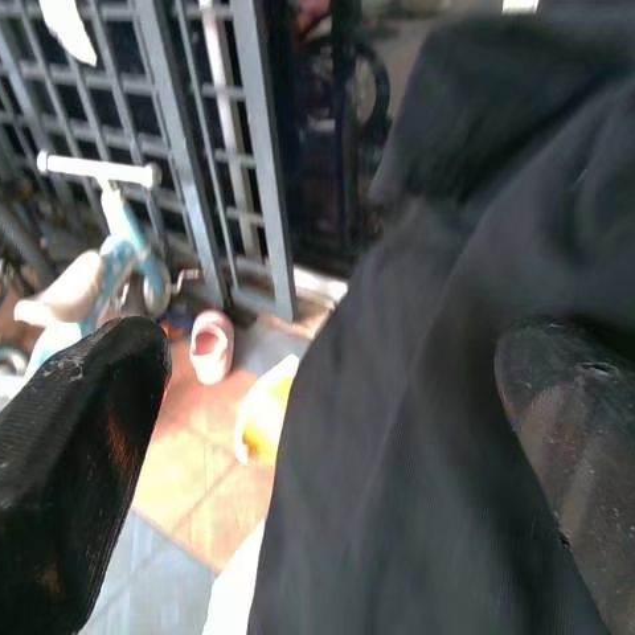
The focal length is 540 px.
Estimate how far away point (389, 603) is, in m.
0.111
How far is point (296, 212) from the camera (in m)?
1.159
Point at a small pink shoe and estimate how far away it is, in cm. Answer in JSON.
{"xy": [212, 338], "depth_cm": 117.6}
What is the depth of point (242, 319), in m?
1.263
